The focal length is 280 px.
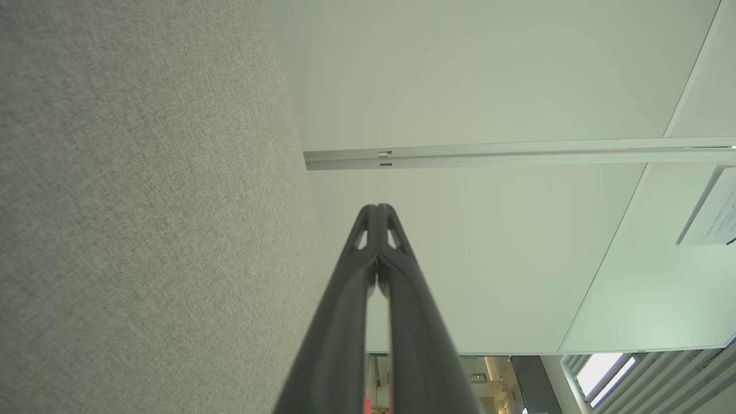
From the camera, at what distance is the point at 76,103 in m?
0.124

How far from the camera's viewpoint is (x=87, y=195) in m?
0.129

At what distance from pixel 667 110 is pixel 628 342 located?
3.256 feet

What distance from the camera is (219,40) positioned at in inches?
9.02

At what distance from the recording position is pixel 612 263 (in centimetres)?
93.2

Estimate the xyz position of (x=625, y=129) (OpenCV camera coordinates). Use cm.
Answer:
(66.4, -17.6, 69.8)

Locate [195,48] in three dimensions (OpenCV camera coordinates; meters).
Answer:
(-0.128, -0.110, 0.201)

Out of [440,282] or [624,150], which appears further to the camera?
[440,282]

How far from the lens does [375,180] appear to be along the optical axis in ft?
2.813

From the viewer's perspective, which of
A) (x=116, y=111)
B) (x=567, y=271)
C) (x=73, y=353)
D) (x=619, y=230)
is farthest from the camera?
(x=567, y=271)

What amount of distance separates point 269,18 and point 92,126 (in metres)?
0.278

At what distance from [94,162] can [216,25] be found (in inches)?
6.20

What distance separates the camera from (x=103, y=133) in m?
0.136

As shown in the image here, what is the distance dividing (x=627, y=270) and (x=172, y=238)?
1.297 meters

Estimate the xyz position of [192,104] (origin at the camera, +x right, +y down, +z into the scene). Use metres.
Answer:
(-0.126, -0.067, 0.197)

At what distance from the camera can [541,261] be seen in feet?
3.145

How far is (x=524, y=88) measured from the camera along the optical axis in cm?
68.2

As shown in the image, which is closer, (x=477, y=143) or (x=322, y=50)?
(x=322, y=50)

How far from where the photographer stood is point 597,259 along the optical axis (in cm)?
93.2

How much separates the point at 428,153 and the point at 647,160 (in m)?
0.578

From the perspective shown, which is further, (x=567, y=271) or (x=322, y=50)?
(x=567, y=271)

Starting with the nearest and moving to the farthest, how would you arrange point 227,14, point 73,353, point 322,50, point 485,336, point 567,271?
point 73,353 → point 227,14 → point 322,50 → point 567,271 → point 485,336

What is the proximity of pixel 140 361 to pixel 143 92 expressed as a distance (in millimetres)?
158
